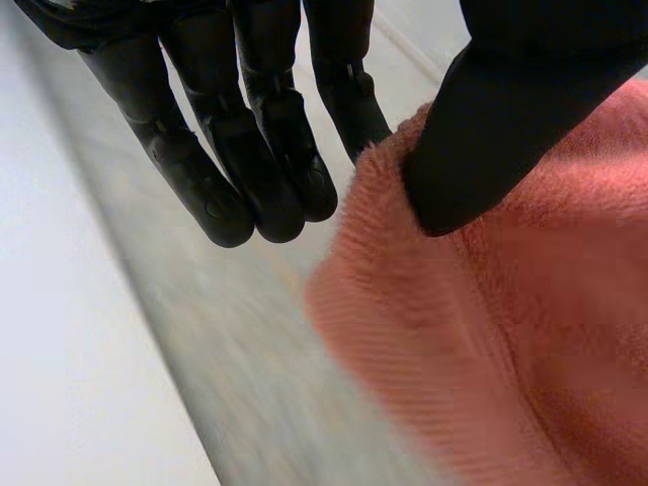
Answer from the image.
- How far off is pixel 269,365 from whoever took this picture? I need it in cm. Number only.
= 52.7
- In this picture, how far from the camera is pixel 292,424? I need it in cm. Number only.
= 50.7
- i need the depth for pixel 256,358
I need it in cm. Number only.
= 53.0
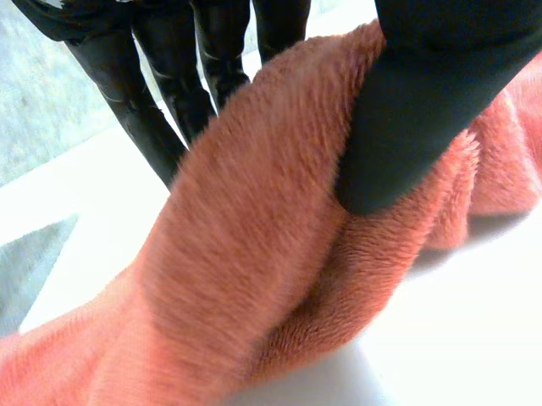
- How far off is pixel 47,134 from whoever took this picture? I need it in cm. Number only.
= 56.1
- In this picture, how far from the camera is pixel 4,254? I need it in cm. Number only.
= 30.8
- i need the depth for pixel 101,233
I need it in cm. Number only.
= 29.5
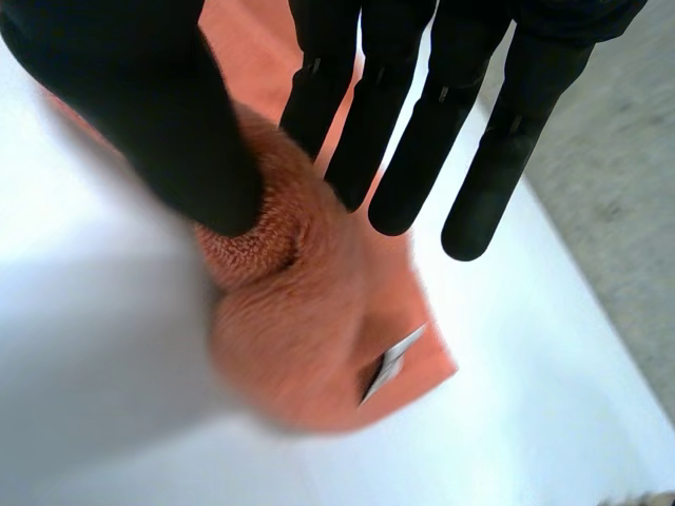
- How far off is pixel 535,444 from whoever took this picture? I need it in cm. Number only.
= 28.9
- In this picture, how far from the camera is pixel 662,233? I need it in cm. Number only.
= 51.6
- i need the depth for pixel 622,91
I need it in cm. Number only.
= 53.9
